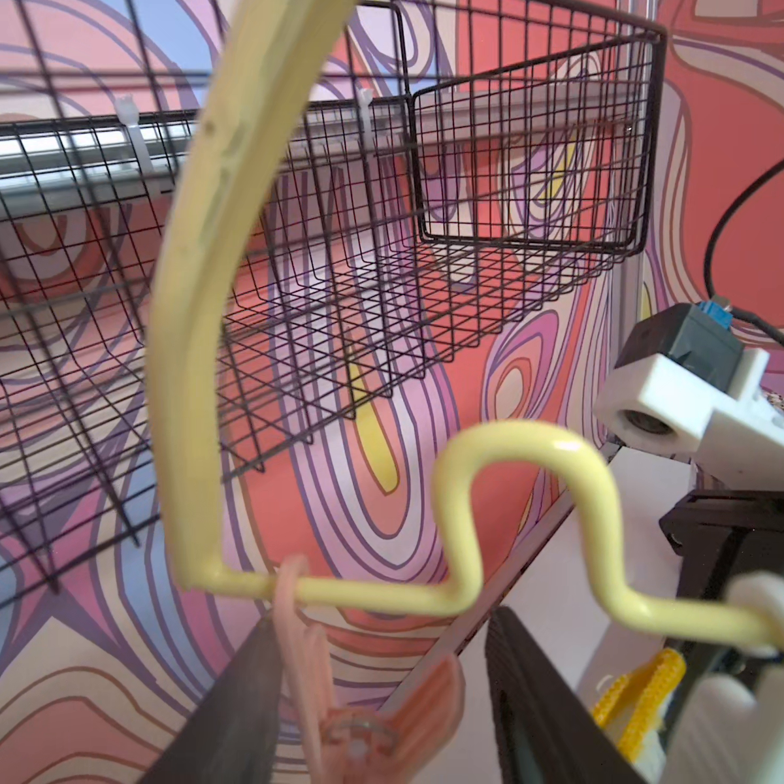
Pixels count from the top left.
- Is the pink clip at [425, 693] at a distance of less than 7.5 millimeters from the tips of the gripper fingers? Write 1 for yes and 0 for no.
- 0
